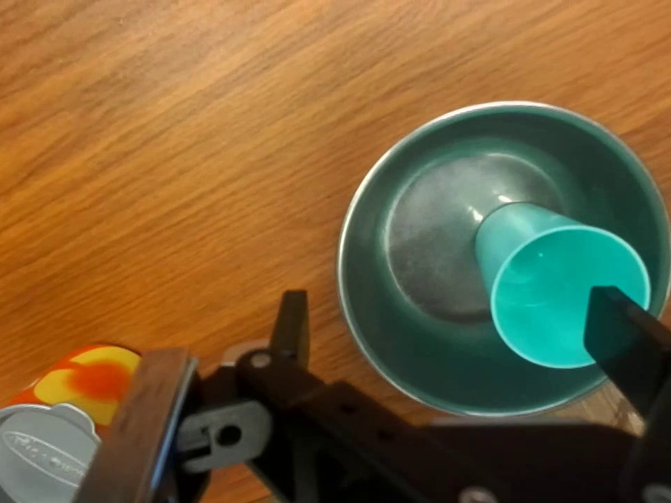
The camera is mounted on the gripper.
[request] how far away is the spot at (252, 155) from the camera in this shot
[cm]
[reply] 23.9cm
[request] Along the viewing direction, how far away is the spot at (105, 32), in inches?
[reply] 9.0in
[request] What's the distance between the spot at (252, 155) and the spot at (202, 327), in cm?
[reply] 9.3cm
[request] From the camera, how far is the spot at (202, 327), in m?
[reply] 0.266m
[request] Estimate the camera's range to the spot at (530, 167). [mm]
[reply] 225mm
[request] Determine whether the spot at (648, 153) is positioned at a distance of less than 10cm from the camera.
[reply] no
